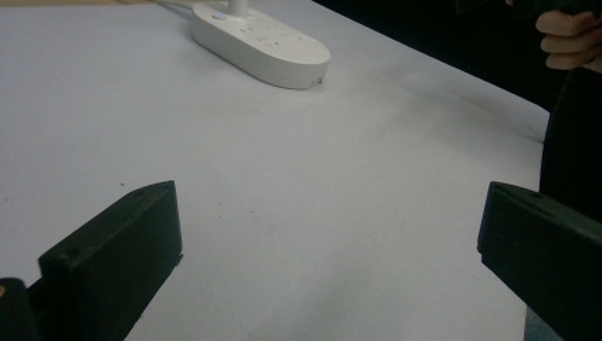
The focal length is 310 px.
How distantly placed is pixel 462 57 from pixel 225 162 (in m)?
0.531

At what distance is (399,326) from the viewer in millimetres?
163

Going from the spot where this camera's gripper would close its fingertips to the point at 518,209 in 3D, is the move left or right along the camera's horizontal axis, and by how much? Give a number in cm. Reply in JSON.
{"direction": "right", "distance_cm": 4.1}

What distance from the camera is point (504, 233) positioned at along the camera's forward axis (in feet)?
0.242

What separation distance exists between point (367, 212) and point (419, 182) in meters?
0.072

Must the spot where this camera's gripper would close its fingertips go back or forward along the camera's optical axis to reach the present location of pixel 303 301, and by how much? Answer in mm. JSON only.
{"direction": "forward", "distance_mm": 46}

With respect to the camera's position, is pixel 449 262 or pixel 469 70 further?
pixel 469 70

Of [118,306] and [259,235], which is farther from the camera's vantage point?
[259,235]

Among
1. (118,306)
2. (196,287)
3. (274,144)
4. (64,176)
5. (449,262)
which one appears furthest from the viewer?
(274,144)

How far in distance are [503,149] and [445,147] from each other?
86 mm

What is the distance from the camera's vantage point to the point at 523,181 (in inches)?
12.23

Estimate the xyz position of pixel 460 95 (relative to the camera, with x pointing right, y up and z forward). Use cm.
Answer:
(22.8, 10.7, 43.8)

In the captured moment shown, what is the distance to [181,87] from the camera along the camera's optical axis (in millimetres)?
275

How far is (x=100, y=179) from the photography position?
0.182 meters

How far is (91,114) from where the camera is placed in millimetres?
220

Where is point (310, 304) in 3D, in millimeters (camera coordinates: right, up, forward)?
(5, -69, 159)

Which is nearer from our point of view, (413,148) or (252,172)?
(252,172)

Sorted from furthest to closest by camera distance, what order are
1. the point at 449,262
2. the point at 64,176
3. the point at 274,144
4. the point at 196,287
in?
the point at 274,144 → the point at 449,262 → the point at 64,176 → the point at 196,287

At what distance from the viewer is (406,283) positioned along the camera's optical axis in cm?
18.4

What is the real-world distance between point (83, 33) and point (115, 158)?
0.625 ft

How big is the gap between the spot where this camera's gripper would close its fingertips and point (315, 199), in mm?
103

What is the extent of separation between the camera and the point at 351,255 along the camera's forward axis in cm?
18.9

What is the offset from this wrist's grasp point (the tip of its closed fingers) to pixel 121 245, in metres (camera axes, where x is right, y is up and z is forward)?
(-0.048, -0.008, -0.048)

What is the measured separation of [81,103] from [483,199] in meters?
0.334

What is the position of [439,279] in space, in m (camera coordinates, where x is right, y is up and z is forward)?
(0.087, -0.068, 0.193)

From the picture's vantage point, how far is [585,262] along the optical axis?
6.3cm

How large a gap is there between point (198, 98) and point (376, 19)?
484 mm
